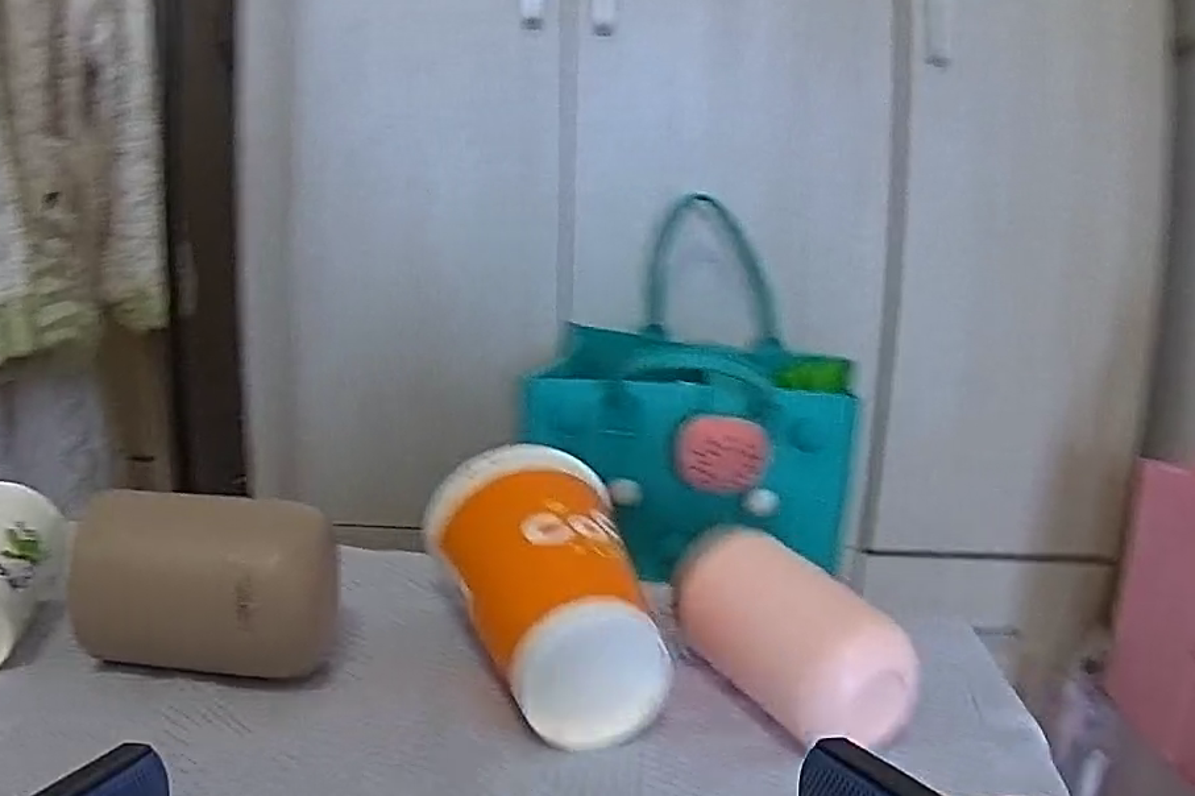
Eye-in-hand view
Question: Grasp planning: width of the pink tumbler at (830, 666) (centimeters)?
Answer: 5.9cm

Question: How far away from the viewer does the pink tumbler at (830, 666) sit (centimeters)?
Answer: 34.6cm

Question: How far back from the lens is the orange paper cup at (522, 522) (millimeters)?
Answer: 408mm

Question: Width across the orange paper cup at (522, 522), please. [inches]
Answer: 2.7in

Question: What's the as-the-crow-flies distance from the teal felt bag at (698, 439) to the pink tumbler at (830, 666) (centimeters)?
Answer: 47.9cm

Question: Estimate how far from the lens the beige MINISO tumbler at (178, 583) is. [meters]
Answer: 0.378m

